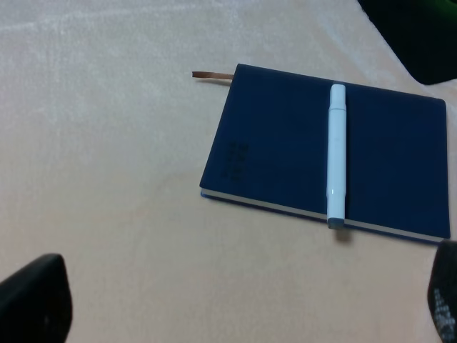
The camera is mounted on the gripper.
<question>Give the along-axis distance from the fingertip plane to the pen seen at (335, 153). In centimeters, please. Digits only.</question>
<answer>25.0</answer>
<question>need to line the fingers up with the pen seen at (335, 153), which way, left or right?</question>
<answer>right</answer>
